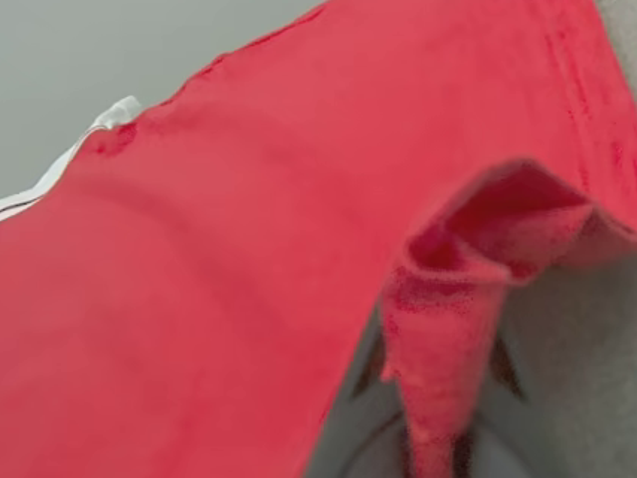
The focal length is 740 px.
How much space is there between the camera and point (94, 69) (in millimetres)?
767

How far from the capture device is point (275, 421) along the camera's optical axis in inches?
7.20

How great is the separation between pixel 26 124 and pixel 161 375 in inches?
26.50

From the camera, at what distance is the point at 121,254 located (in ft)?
0.99

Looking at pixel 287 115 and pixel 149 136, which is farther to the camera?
pixel 149 136

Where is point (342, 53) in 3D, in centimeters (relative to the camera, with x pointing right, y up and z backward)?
(1.0, 7.4, -29.0)

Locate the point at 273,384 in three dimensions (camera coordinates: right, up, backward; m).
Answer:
(-0.011, -0.037, -0.191)

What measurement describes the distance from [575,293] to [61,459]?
6.53 inches

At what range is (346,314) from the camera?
0.19 m

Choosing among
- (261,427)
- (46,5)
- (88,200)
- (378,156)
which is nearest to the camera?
(261,427)

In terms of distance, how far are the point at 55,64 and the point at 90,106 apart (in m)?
0.05

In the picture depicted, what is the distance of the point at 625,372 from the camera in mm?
133

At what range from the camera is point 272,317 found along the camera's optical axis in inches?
8.18

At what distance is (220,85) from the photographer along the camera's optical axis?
0.35 meters

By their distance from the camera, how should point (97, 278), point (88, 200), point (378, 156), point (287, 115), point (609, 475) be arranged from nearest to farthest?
point (609, 475) < point (378, 156) < point (287, 115) < point (97, 278) < point (88, 200)

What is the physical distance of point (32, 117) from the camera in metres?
0.82

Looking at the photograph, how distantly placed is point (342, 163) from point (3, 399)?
155 millimetres

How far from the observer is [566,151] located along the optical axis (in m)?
0.16

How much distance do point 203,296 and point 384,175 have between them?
0.07 metres

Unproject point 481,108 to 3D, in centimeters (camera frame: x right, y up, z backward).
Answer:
(4.6, 3.7, -20.2)

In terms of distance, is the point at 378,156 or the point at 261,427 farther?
the point at 378,156

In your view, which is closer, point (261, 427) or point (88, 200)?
point (261, 427)

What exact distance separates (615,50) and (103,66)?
0.66 m
